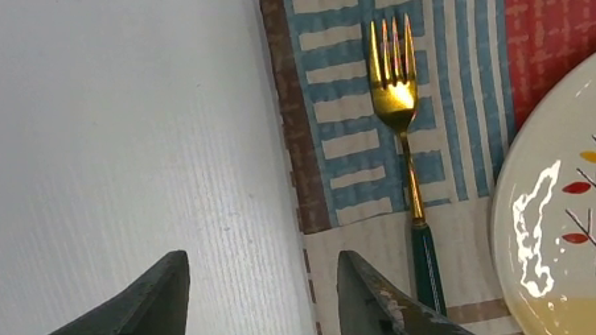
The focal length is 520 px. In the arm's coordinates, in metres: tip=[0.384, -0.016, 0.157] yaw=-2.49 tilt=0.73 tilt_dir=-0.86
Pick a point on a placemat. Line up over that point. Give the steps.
Placemat: pixel (505, 17)
Going straight down, the gripper lands at: (276, 191)
Gap right in the picture ≈ 0.117 m
Gap up in the picture ≈ 0.091 m
Picture right, in the arm's axes = (cos(yaw), sin(yaw)) = (cos(-2.49), sin(-2.49)) = (-0.795, -0.606)
Picture up, in the arm's axes = (-sin(yaw), cos(yaw)) = (0.606, -0.795)
Move = gap right · picture right + gap up · picture up = 0.117 · (-0.795, -0.606) + 0.091 · (0.606, -0.795) = (-0.038, -0.143) m
Target = tip + move = (0.384, -0.016) + (-0.038, -0.143) = (0.346, -0.159) m
Length of the move = √((-0.038)² + (-0.143)²) = 0.148 m
Lined up before the move (within 0.02 m)? 0.148 ≥ 0.02, so no
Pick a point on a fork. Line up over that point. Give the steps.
Fork: pixel (394, 86)
Going straight down, the gripper lands at: (276, 191)
Gap right in the picture ≈ 0.062 m
Gap up in the picture ≈ 0.056 m
Picture right, in the arm's axes = (cos(yaw), sin(yaw)) = (cos(-2.49), sin(-2.49)) = (-0.795, -0.606)
Picture up, in the arm's axes = (-sin(yaw), cos(yaw)) = (0.606, -0.795)
Move = gap right · picture right + gap up · picture up = 0.062 · (-0.795, -0.606) + 0.056 · (0.606, -0.795) = (-0.015, -0.082) m
Target = tip + move = (0.384, -0.016) + (-0.015, -0.082) = (0.369, -0.098) m
Length of the move = √((-0.015)² + (-0.082)²) = 0.083 m
Lined up before the move (within 0.02 m)? 0.083 ≥ 0.02, so no
